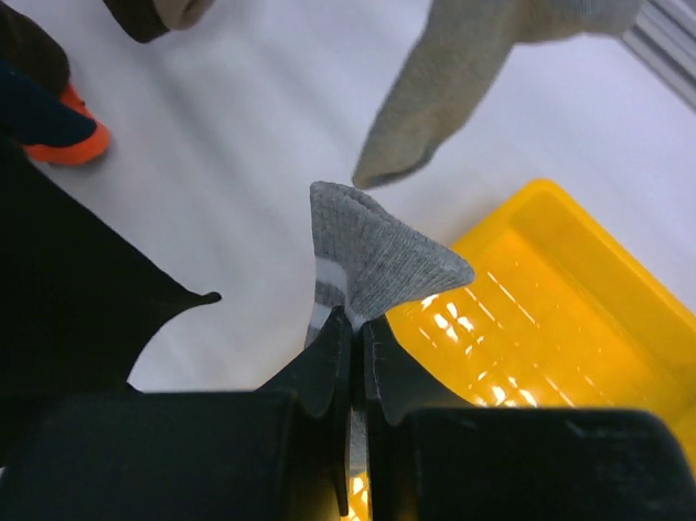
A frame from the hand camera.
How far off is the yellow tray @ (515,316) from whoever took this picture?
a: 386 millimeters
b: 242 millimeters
a
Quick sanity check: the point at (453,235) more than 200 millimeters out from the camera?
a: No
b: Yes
b
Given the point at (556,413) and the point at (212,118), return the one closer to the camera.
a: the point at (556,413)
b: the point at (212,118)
a
